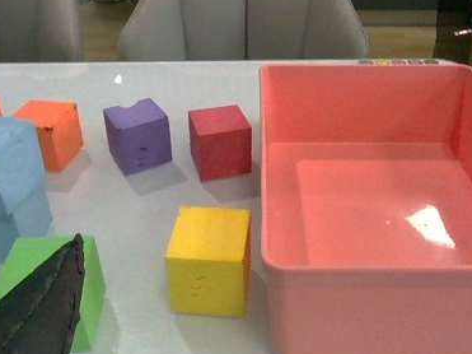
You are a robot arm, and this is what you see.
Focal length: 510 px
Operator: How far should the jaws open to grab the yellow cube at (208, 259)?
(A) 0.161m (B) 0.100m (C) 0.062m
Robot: (C)
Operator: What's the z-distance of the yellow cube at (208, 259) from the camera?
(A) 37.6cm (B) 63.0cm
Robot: (A)
